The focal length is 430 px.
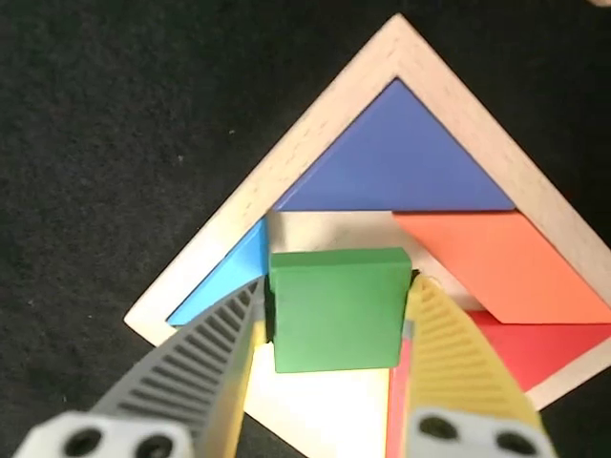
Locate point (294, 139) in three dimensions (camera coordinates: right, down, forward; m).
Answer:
(0.000, -0.022, 0.116)

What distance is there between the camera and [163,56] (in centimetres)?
11.3

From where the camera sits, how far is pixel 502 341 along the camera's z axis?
134mm

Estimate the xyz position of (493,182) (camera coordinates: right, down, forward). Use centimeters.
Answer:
(5.3, -1.1, 11.6)

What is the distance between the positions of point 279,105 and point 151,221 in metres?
0.052

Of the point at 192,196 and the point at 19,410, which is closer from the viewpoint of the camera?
the point at 192,196

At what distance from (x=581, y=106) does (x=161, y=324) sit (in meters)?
0.136

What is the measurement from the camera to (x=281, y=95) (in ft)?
0.378

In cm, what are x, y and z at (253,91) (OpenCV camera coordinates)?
(-1.1, -3.5, 11.5)

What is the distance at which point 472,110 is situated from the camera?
0.109 m

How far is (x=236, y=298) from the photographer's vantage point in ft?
0.365

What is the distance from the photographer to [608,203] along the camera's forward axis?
0.397 ft

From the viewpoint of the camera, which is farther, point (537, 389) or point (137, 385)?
point (537, 389)

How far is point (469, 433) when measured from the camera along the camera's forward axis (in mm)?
71

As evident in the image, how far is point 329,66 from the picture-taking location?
0.112m

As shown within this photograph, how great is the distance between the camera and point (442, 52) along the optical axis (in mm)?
109

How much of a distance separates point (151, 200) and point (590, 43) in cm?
12.3

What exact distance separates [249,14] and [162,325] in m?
0.097

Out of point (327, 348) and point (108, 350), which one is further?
point (108, 350)

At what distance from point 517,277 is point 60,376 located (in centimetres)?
15.5

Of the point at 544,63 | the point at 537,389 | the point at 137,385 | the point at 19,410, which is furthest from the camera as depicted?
the point at 19,410

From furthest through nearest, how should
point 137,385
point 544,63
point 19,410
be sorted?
point 19,410, point 544,63, point 137,385

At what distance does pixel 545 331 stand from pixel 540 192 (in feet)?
0.147
